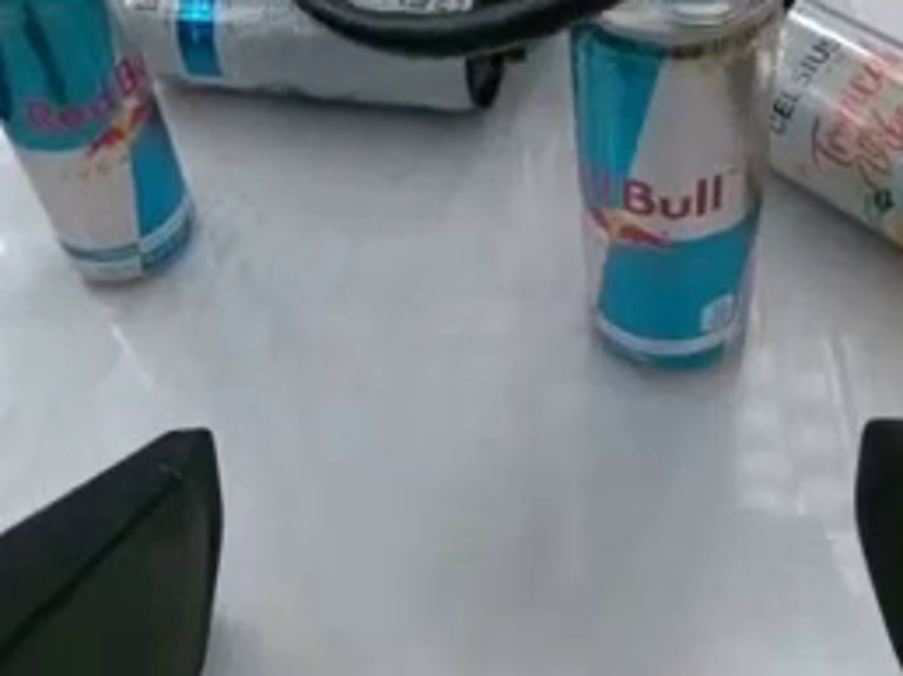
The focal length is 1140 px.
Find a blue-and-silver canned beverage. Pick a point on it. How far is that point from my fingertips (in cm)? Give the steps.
Where the fingertips would meet: pixel (539, 490), depth: about 10.9 cm
Blue-and-silver canned beverage: pixel (677, 169), depth: about 29.4 cm
Forward = object depth - fingertip depth = 29.4 - 10.9 = 18.5 cm
Right of the fingertips: about 5.4 cm
Down from the fingertips: about -5.1 cm
Distance = sqrt(forward^2 + right^2 + down^2) = sqrt(18.5^2 + 5.4^2 + (-5.1)^2) = 19.9 cm
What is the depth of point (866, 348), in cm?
36.1
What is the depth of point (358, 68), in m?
0.44
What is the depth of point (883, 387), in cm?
35.0
